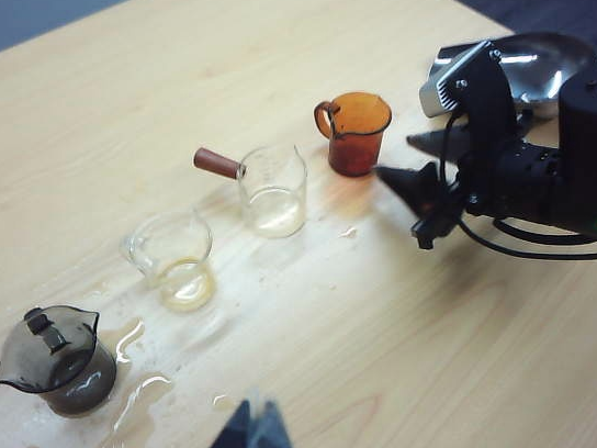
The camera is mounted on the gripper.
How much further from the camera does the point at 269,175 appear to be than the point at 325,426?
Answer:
Roughly 0.140m
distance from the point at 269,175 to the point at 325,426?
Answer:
Roughly 0.243m
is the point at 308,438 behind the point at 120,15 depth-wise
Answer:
No
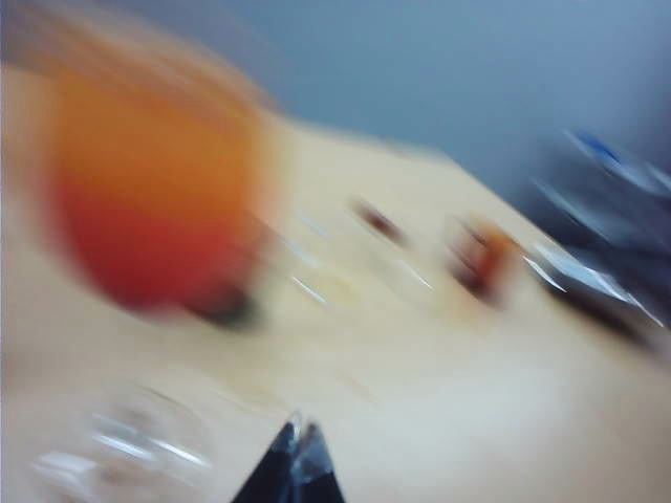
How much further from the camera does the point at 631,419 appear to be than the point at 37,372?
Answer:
Roughly 0.179m
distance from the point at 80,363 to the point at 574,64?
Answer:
Roughly 1.535m
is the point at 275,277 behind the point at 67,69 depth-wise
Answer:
Yes
